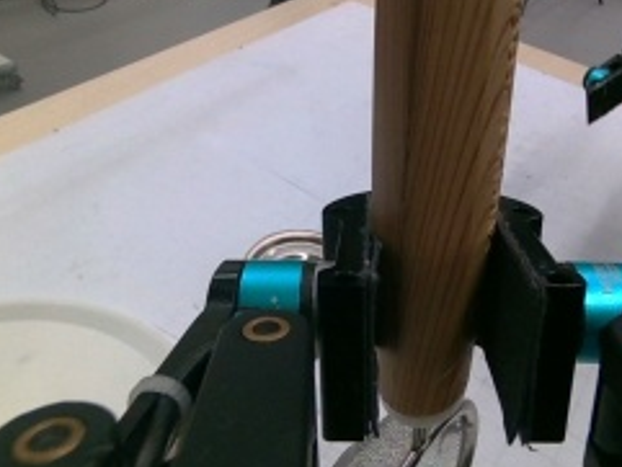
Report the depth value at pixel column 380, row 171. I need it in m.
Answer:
0.086 m.
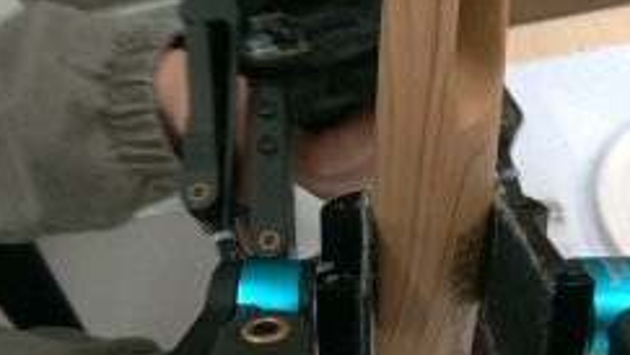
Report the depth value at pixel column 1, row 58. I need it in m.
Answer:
0.287 m.
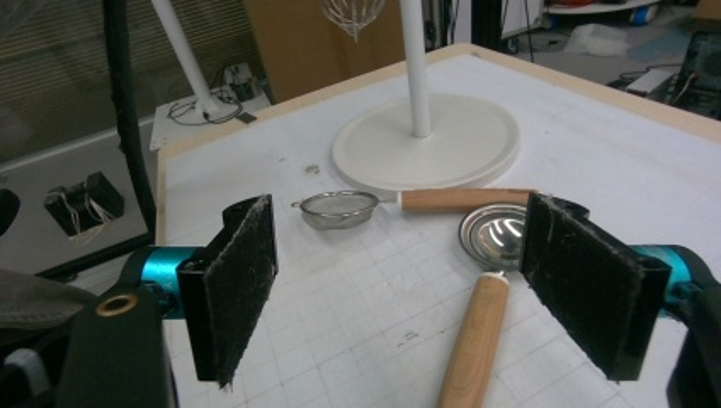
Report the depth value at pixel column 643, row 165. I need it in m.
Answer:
0.329 m.
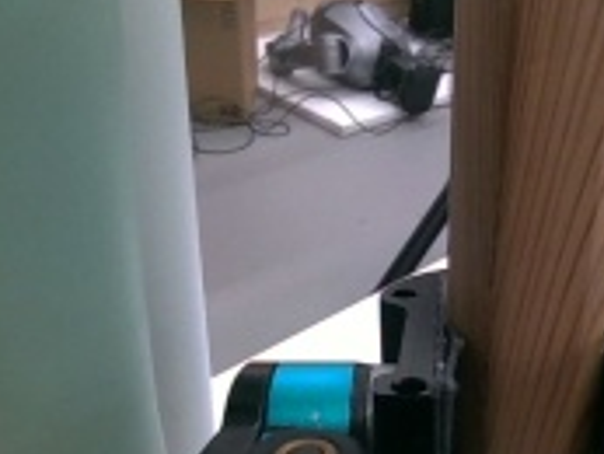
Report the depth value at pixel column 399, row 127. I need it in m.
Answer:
2.502 m.
